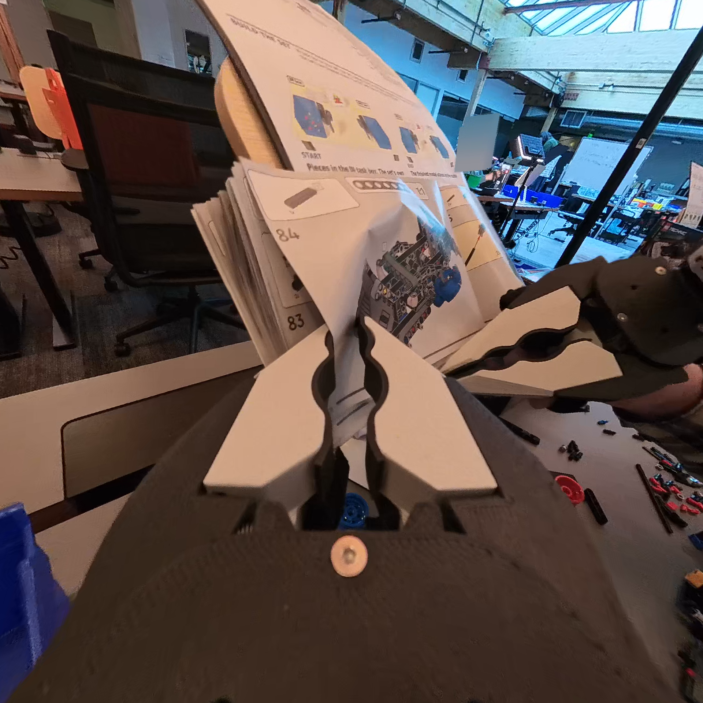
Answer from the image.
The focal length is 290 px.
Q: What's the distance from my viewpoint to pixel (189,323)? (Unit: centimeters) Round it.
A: 164 centimeters
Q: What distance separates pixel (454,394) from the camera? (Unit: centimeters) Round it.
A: 9 centimeters
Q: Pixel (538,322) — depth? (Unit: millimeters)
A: 186 millimeters
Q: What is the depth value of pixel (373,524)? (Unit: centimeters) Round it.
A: 29 centimeters
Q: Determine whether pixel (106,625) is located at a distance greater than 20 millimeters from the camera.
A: yes
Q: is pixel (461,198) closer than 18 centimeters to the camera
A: no
